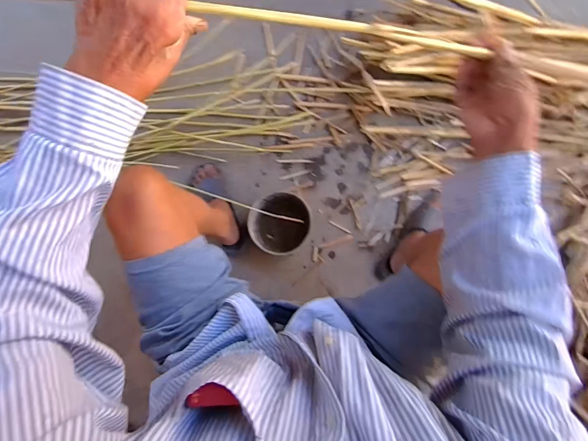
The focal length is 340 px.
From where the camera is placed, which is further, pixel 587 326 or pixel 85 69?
pixel 587 326

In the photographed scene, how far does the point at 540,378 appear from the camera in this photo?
0.320 metres

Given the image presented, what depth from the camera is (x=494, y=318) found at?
0.369m

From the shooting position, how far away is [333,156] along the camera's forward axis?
0.946 m

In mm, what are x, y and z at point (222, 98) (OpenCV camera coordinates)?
(-189, -320, 888)

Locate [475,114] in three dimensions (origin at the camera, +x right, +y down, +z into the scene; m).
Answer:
(0.219, -0.129, 0.423)

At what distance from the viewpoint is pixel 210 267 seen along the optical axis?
0.551 metres

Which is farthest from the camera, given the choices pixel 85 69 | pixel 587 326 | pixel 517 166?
pixel 587 326

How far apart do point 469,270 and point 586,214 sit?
69.4cm

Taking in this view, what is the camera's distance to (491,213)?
39.2 cm

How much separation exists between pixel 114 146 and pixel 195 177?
663mm

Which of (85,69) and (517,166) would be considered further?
(517,166)

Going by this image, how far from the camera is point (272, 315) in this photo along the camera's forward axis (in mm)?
549

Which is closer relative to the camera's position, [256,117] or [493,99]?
[493,99]

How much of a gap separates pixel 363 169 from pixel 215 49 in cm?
51.6

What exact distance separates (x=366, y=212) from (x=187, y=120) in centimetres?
54.7

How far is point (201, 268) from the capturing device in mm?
534

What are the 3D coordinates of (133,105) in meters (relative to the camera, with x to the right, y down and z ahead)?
(-0.140, -0.100, 0.291)

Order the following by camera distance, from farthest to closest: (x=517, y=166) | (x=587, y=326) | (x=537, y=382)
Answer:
(x=587, y=326) > (x=517, y=166) > (x=537, y=382)

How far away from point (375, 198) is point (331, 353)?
0.619 meters

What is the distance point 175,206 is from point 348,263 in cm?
52.4

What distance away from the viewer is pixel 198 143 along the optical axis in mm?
946

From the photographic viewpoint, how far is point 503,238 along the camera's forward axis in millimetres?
386
